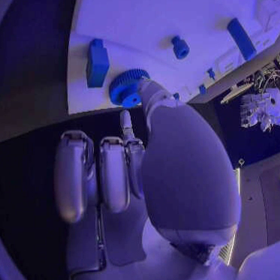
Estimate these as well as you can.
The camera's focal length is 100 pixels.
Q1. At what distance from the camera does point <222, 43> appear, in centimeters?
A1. 8.3cm

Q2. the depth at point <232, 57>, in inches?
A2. 4.8in

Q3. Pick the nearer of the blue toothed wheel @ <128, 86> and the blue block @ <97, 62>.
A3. the blue block

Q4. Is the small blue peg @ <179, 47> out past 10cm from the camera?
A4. no

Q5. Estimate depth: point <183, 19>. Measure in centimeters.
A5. 5.0cm

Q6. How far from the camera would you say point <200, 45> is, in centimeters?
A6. 8.2cm

